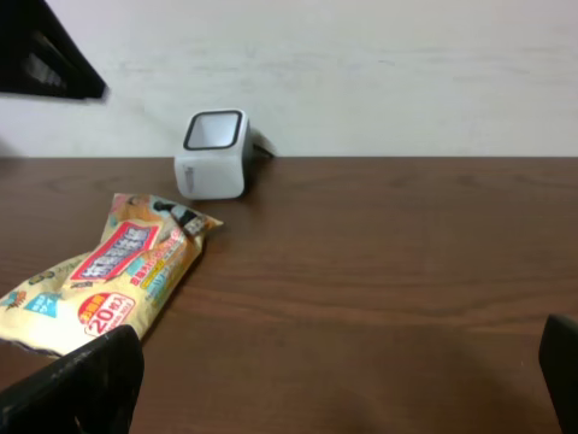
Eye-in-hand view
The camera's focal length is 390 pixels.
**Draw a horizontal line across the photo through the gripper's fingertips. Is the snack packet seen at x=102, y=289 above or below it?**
above

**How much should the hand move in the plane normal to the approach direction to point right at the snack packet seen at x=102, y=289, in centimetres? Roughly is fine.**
left: 19, down: 12

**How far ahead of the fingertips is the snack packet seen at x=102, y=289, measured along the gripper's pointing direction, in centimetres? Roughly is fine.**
19

